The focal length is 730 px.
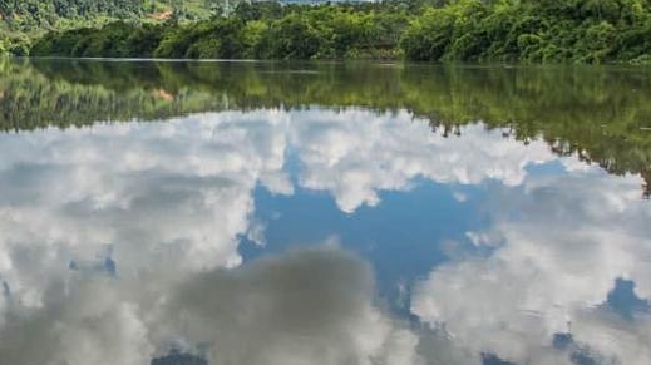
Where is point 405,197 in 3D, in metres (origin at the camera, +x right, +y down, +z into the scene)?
(1.04, 0.19, 10.76)

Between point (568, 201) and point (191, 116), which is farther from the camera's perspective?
point (191, 116)

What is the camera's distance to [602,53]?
70578 mm

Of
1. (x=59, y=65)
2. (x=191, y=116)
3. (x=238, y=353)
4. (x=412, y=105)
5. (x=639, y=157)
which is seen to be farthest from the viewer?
(x=59, y=65)

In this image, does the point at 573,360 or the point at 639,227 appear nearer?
the point at 573,360

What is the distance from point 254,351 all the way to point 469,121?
1599 centimetres

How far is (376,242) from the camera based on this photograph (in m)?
8.40

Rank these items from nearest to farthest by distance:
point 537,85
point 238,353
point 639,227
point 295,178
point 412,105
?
point 238,353
point 639,227
point 295,178
point 412,105
point 537,85

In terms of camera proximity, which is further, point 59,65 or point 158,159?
point 59,65

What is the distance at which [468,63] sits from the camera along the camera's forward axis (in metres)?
76.6

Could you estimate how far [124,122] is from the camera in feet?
63.7

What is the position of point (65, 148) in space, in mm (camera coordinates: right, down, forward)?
(-5360, -686, 14397)

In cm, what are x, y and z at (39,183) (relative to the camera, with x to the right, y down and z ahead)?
(-445, 3, 1081)

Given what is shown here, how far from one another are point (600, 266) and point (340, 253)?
2.47m

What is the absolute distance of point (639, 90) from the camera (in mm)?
32292

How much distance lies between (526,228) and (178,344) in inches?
205

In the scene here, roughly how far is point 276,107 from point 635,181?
43.8ft

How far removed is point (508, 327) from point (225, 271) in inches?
101

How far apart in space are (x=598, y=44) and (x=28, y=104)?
59.2 metres

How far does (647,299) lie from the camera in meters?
7.01

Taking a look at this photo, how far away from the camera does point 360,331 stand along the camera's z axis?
5.85 m

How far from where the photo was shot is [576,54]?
7308cm

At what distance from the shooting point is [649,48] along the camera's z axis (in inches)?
2675
